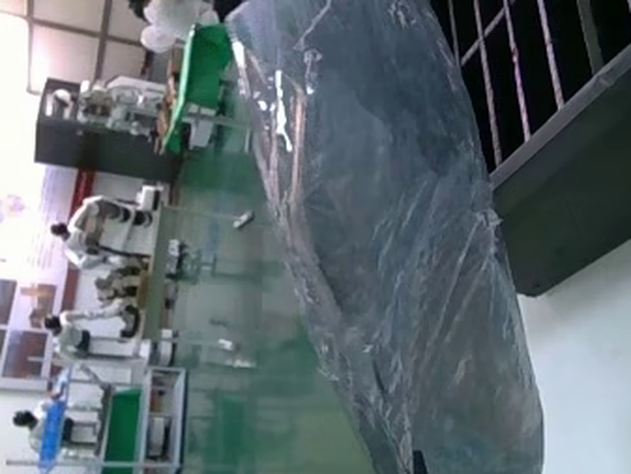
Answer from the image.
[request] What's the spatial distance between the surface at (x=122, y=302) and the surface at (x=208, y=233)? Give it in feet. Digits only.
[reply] 5.0
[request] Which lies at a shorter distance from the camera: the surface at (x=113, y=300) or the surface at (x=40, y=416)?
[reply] surface at (x=113, y=300)
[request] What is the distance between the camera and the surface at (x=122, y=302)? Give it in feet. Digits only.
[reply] 16.5
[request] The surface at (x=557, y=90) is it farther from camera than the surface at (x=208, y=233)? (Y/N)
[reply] N.
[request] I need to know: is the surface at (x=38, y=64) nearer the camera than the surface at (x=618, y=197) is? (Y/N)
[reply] N.
